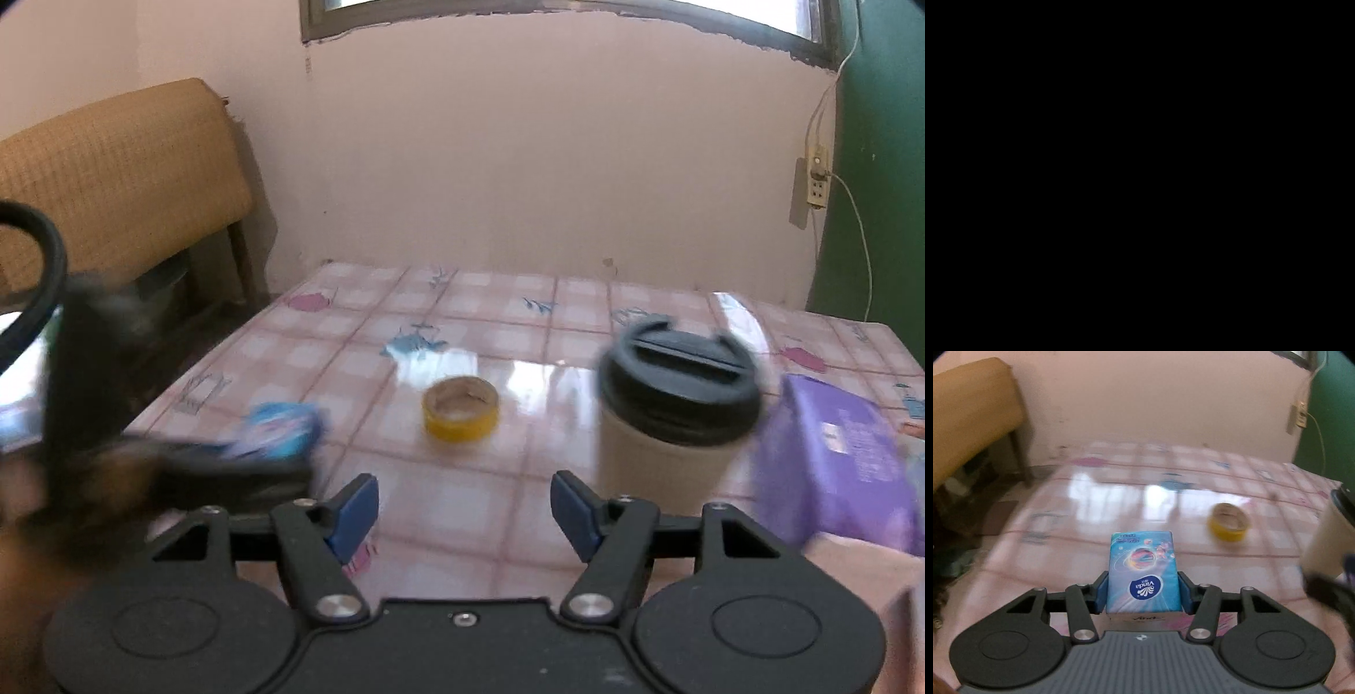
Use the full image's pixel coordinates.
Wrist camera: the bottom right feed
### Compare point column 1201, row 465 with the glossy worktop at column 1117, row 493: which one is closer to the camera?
glossy worktop at column 1117, row 493

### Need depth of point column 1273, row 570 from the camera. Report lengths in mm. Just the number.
216

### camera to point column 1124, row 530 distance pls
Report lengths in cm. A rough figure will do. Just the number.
25

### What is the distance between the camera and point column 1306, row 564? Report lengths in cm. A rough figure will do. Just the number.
20

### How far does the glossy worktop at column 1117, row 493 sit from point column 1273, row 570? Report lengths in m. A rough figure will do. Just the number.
0.26

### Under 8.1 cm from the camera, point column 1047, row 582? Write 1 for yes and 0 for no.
0

